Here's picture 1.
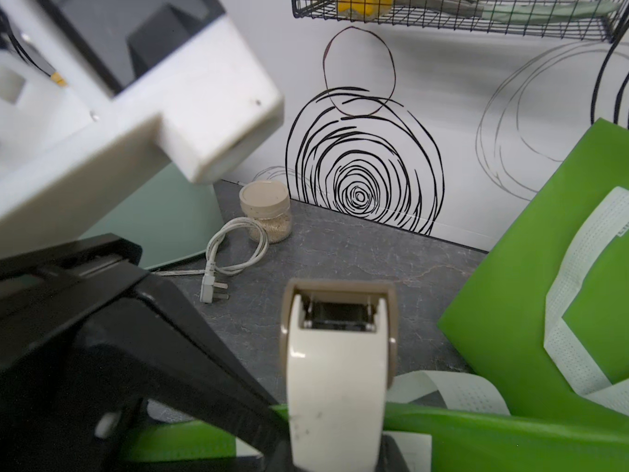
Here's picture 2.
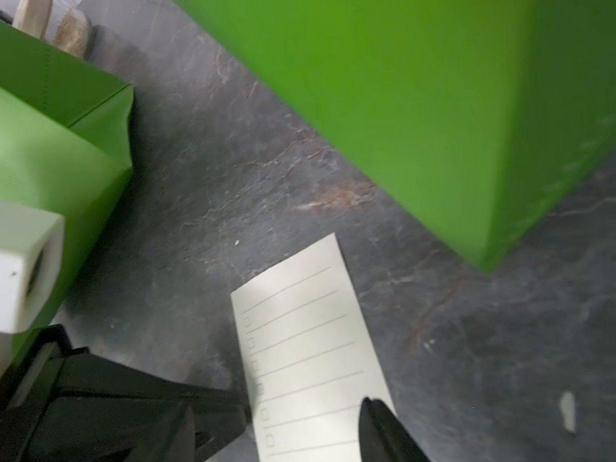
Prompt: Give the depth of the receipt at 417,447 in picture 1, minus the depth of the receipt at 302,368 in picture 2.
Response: -35 millimeters

